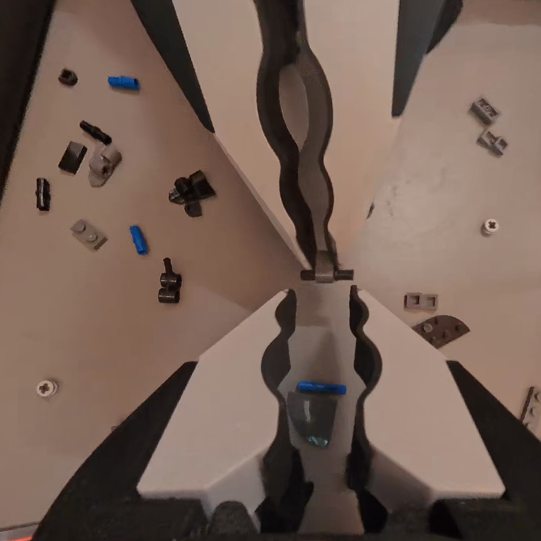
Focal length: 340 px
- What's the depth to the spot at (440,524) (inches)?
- ~2.1 inches
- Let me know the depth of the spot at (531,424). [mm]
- ~142 millimetres
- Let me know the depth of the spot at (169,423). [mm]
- ~75 millimetres
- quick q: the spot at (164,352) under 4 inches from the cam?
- No
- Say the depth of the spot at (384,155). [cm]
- ~11.4 centimetres
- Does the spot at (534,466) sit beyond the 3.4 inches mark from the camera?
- No
